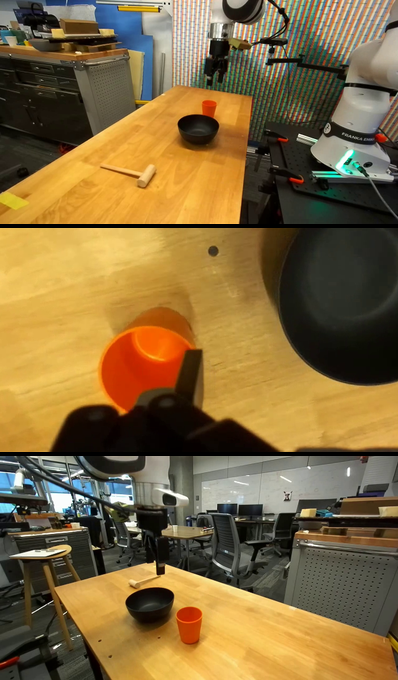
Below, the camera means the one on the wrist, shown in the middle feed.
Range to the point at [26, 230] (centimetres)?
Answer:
34.3 centimetres
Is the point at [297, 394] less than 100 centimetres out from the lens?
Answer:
yes
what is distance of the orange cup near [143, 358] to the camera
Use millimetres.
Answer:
373 millimetres
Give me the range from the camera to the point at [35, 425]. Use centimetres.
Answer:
41.2 centimetres
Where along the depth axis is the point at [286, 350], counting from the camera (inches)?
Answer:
15.0 inches
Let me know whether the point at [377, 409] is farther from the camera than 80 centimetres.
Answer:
no
